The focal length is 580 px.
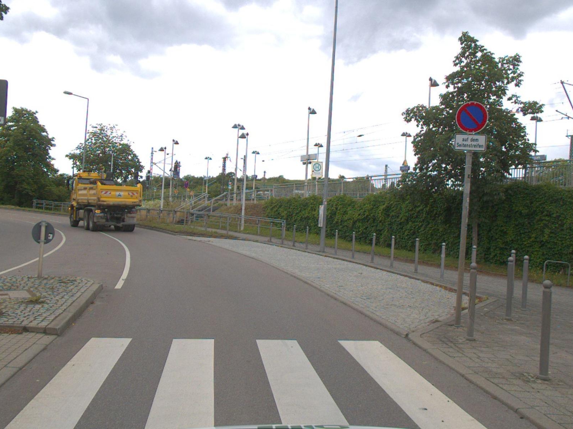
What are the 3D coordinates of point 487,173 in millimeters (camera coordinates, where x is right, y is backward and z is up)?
(8000, -23251, 1553)

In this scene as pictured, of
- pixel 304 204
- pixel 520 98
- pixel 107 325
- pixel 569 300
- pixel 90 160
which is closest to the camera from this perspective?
pixel 107 325

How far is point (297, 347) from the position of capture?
6731mm

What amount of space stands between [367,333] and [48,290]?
5.50m

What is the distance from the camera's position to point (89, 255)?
18.1 metres

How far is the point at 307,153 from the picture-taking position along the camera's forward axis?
3836cm

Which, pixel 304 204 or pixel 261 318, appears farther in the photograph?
pixel 304 204

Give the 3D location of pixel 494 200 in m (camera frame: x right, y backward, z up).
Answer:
(8.35, -23.38, 0.53)

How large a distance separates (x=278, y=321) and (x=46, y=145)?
67756 mm

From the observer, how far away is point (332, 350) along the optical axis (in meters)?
6.52

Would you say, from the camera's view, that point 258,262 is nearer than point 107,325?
No

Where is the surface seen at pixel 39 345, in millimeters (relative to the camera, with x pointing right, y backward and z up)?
(-2787, -6458, -1404)

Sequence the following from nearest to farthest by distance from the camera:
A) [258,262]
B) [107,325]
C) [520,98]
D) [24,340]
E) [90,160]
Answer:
[24,340] → [107,325] → [258,262] → [520,98] → [90,160]

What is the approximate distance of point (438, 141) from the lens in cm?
2349

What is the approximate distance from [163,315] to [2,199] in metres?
70.8

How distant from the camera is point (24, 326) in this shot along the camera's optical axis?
23.0 feet

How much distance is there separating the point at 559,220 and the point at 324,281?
48.5ft

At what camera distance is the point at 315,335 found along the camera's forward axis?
23.7ft

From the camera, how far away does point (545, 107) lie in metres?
23.7

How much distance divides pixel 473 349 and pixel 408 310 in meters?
2.58

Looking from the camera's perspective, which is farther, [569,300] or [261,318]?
[569,300]

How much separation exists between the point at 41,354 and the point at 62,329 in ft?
3.21

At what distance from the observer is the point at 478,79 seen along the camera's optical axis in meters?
23.2
